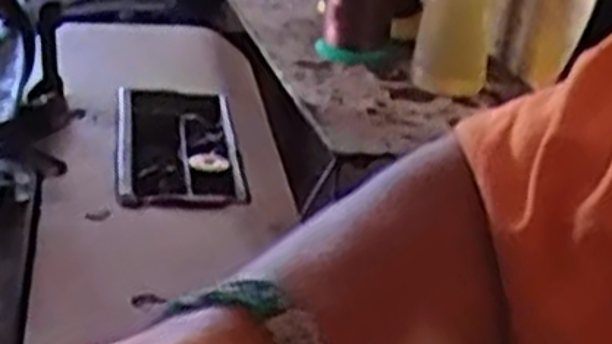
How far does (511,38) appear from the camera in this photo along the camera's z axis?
0.819 m

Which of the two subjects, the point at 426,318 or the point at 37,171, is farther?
the point at 37,171

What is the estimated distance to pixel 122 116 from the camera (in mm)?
573

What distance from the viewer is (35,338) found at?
1.255 ft

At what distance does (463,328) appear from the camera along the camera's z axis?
1.202ft

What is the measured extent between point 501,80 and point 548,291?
1.417 ft

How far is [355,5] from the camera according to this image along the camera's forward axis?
817mm

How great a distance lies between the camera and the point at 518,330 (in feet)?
1.252

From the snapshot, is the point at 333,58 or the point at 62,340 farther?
the point at 333,58

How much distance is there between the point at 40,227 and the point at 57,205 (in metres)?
0.024

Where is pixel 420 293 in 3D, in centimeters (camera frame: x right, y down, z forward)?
(3.7, 4.0, 35.2)

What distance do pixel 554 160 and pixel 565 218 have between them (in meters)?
0.021

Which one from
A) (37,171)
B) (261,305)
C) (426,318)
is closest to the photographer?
(261,305)

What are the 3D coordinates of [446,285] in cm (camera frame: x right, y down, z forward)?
(4.7, 3.8, 36.0)

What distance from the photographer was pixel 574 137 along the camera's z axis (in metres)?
0.362

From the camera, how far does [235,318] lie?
0.980 feet

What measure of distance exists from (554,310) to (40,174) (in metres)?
0.258

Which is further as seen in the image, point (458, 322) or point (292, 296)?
point (458, 322)

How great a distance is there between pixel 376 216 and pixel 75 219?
15.8 cm

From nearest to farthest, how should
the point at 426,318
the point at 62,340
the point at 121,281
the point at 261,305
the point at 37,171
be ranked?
the point at 261,305, the point at 426,318, the point at 62,340, the point at 121,281, the point at 37,171

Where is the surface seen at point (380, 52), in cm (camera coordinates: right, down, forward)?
(5.7, -9.3, 83.2)

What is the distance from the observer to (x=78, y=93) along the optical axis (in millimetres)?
576

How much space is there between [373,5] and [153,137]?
309 mm
